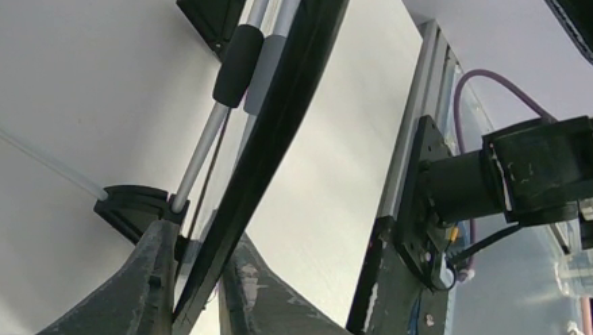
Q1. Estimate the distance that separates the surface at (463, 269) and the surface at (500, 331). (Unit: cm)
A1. 11.4 cm

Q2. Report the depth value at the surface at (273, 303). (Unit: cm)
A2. 9.1 cm

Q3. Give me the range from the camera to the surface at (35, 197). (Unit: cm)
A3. 24.0 cm

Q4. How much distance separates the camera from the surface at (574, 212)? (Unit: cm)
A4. 53.2 cm

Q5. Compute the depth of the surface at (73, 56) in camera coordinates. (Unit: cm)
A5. 27.8 cm

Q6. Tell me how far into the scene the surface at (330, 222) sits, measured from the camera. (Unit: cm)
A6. 44.9 cm

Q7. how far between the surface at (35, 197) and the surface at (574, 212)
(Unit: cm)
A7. 45.1 cm

